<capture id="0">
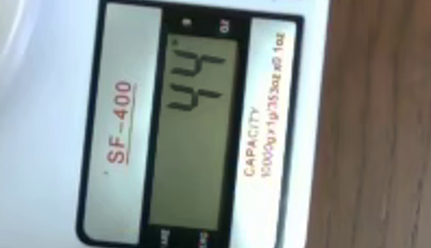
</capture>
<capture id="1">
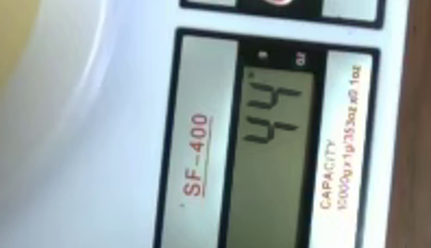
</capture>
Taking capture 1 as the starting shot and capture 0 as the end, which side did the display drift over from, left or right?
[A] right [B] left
[A] right
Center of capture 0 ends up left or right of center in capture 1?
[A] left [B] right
[B] right
